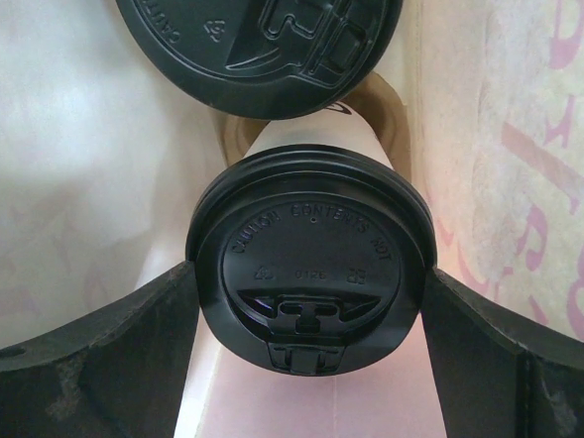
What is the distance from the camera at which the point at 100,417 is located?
0.081 m

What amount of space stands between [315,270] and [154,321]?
50 mm

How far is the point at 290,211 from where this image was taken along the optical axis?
0.410 feet

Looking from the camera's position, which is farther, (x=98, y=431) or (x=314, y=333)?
(x=314, y=333)

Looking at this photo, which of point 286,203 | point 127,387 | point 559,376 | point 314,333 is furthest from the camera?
point 314,333

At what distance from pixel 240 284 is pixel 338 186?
4.6 cm

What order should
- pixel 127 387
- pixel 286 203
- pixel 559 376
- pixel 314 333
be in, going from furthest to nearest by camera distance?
pixel 314 333, pixel 286 203, pixel 127 387, pixel 559 376

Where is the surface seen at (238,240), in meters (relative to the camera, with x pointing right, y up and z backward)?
(-0.016, -0.006, -0.131)

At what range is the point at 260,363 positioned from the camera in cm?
15.1

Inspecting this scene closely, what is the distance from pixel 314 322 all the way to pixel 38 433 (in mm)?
91

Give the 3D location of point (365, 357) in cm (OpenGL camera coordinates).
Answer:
(2.6, -4.8, -14.7)

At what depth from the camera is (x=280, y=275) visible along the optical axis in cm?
13.7

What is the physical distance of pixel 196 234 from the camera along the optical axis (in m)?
0.137

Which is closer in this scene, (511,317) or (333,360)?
(511,317)

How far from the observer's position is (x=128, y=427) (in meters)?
0.092

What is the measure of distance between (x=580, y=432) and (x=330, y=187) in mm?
81

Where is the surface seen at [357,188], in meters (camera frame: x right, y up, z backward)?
(0.019, 0.009, -0.123)

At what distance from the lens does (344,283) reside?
0.136 m

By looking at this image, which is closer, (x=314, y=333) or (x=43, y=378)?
(x=43, y=378)

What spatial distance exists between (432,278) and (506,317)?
35 millimetres

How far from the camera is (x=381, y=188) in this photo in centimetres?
12.5

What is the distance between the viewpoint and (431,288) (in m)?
0.130

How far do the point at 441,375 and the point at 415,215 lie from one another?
0.154 ft
